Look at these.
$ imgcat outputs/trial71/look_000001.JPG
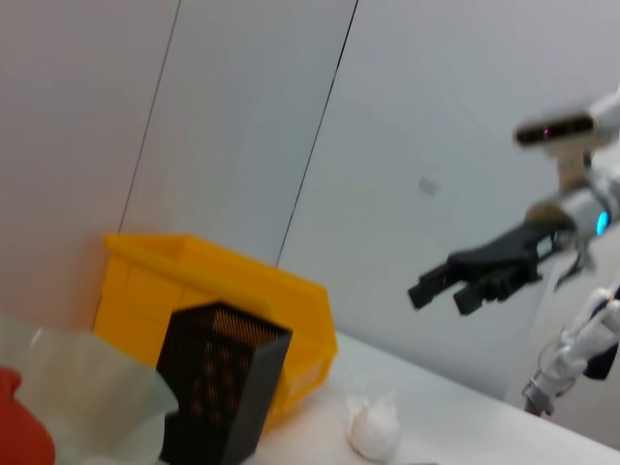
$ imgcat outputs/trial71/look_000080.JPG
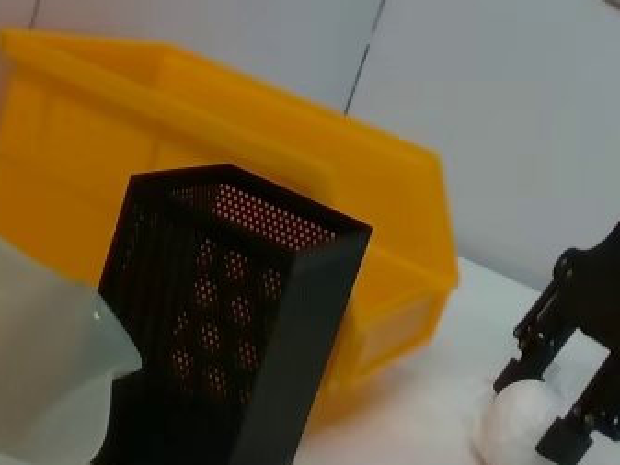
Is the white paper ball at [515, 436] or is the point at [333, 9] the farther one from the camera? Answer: That would be the point at [333, 9].
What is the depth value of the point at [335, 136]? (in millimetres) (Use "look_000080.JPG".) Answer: The point at [335, 136] sits about 605 mm away.
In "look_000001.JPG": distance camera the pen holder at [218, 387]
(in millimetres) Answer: Roughly 418 mm from the viewpoint.
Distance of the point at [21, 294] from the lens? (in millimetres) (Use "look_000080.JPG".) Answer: It's roughly 445 mm from the lens.
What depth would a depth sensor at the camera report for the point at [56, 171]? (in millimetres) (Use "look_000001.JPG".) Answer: Its depth is about 500 mm.
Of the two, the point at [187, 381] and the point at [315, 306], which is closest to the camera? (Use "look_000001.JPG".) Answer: It's the point at [187, 381].
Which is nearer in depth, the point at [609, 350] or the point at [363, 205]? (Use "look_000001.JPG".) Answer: The point at [363, 205] is the nearer one.
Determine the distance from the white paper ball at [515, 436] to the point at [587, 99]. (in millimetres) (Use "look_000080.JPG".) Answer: Roughly 418 mm in a straight line.
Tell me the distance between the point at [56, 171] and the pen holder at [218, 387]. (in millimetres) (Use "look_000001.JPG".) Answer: Straight line: 235 mm.
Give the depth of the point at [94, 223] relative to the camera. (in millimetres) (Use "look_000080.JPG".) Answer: The camera is 534 mm from the point at [94, 223].
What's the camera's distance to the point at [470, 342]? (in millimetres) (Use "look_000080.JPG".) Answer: Looks like 709 mm.
